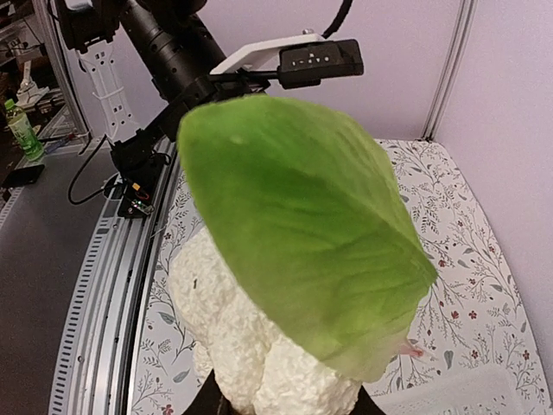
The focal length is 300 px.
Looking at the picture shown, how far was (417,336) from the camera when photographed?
0.402 m

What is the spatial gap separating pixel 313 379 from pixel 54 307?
0.569 metres

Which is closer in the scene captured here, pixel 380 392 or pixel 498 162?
pixel 380 392

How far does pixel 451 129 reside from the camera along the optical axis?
2.278 ft

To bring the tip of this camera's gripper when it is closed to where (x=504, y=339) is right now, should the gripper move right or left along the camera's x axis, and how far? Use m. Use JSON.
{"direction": "right", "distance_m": 0.402}

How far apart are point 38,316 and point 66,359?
113 millimetres

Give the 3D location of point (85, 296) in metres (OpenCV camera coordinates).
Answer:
(-0.346, 0.164, 0.435)

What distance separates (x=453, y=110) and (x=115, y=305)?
89.8 cm

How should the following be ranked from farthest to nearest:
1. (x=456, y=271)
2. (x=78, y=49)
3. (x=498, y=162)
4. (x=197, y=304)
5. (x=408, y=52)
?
(x=408, y=52), (x=498, y=162), (x=456, y=271), (x=78, y=49), (x=197, y=304)

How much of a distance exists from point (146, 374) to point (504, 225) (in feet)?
2.407

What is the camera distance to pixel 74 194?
604 millimetres

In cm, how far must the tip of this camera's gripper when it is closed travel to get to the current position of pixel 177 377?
36.4

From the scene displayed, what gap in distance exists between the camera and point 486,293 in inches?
17.45

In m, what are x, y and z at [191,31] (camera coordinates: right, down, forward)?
(-0.062, -0.125, 0.181)

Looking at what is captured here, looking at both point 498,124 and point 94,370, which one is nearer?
point 94,370

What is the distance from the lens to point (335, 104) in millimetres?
735

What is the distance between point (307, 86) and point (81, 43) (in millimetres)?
403

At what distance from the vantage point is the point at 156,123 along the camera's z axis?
0.175 m

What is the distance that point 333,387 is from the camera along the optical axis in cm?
6.0

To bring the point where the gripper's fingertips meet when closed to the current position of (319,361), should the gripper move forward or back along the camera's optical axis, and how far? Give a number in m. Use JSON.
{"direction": "back", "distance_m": 0.030}

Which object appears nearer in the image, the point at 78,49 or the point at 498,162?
the point at 78,49

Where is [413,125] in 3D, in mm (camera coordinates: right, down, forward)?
(403, -236, 790)

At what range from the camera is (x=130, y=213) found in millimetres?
555

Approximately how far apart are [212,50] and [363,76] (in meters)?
0.594

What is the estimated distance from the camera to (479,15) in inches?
18.97

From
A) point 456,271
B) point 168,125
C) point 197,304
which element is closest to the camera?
point 197,304

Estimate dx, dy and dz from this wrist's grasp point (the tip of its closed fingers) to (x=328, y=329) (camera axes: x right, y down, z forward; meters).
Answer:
(0.010, -0.024, -0.030)
